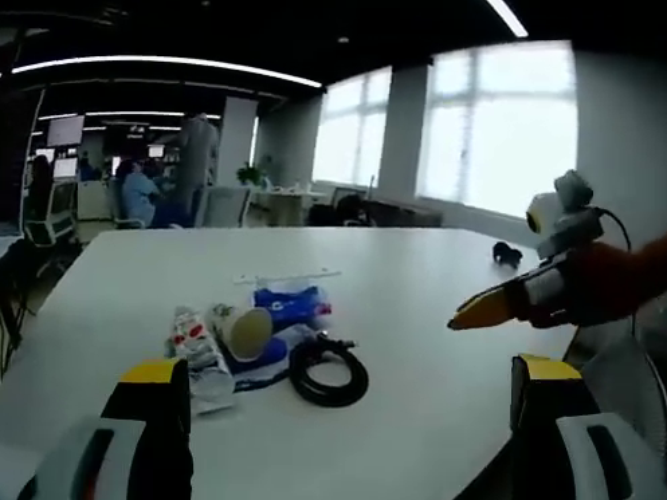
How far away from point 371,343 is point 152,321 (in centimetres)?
37.1

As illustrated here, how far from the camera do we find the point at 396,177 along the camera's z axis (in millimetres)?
3324

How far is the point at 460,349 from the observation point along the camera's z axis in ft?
1.431

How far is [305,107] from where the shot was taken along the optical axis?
514.8cm

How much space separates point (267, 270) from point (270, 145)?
616.3cm

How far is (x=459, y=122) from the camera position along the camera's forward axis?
101.61 inches

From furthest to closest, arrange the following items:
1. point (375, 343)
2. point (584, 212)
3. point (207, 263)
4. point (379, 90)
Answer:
point (379, 90)
point (207, 263)
point (375, 343)
point (584, 212)

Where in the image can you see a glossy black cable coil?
[330, 371]

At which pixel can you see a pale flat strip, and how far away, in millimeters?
[287,268], 755 millimeters

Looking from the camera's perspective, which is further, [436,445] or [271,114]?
[271,114]

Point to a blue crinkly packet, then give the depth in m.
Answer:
(291, 303), 0.484 m

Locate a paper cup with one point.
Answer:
[243, 330]

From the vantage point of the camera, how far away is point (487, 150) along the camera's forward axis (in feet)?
7.750

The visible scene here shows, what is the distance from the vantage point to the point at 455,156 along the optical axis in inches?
105.12

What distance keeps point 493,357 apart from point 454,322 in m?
0.313

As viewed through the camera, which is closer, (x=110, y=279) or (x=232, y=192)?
(x=110, y=279)

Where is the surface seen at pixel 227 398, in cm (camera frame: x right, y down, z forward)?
(-12.3, 17.3, 28.0)

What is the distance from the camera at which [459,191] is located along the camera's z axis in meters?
2.673

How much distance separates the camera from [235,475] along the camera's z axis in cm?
18.3

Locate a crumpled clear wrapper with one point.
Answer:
[196, 350]

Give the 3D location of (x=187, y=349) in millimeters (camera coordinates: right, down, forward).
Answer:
(-170, 116, 285)

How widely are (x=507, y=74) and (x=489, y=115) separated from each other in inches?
20.54
